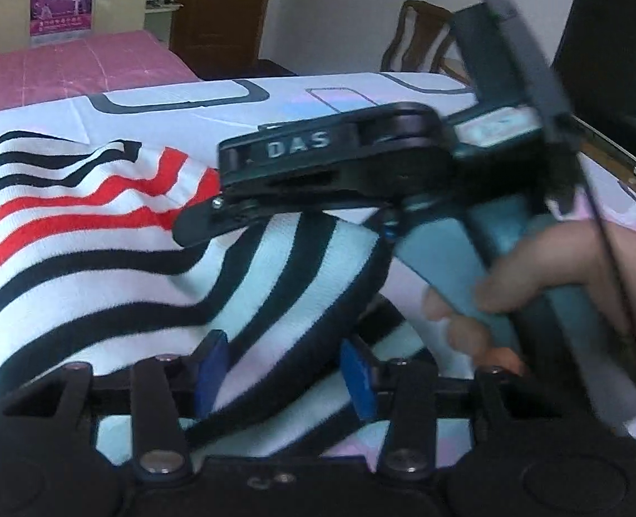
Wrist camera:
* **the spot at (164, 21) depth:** 243.1 centimeters
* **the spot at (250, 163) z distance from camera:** 13.9 centimeters
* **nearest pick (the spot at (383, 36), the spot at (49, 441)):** the spot at (49, 441)
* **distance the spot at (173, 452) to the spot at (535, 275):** 12.4 centimeters
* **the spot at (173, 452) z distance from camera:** 6.1 centimeters
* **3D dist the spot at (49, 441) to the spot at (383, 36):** 276.6 centimeters
